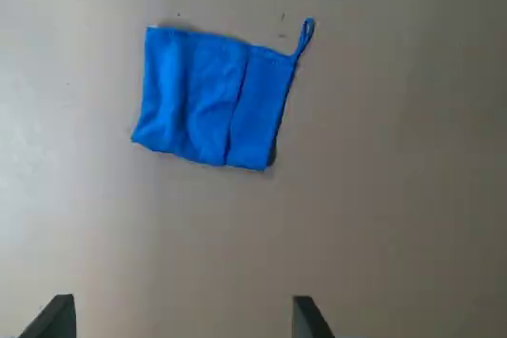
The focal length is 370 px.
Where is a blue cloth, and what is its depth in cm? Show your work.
Position in the image: (215, 92)
Edge pixels: (145, 76), (286, 95)
Size in pixels = √((286 − 145)² + (95 − 76)²) = 142 px
Actual size ≈ 16.9 cm
Depth = focal length × actual size ÷ size in pixels = 370 × 16.9 ÷ 142 = 44.0 cm
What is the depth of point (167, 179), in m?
0.474
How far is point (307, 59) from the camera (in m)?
0.434
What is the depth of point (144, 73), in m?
0.439
